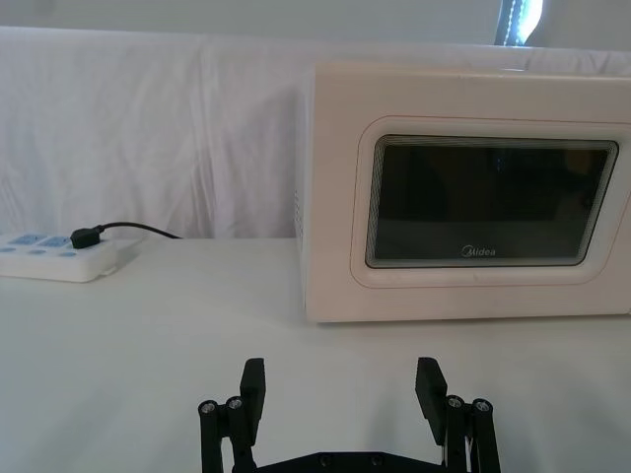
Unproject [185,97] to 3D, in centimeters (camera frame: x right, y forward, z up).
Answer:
(-20.9, 61.2, 21.9)

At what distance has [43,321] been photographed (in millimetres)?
397

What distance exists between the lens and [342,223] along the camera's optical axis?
0.362 meters

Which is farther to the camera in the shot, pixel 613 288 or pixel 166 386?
pixel 613 288

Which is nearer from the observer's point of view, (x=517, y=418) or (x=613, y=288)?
(x=517, y=418)

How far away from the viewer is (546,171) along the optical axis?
367mm

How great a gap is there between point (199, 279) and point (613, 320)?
1.612 ft

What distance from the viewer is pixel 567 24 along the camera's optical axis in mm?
837

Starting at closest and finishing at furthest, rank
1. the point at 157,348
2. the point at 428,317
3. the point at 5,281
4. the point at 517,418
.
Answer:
the point at 517,418 → the point at 157,348 → the point at 428,317 → the point at 5,281

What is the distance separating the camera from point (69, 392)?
0.310 meters

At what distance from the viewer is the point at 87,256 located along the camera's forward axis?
478 millimetres

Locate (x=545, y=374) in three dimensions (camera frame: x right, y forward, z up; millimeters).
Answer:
(206, 352, -126)

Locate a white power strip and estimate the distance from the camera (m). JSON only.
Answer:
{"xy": [55, 257], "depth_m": 0.472}

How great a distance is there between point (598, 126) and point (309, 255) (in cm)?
28.6

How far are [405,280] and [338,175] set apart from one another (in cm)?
13.2

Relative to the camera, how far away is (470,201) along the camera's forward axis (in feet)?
1.226

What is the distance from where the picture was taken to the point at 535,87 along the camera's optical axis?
32.7 cm

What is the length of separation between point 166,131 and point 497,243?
0.517 meters
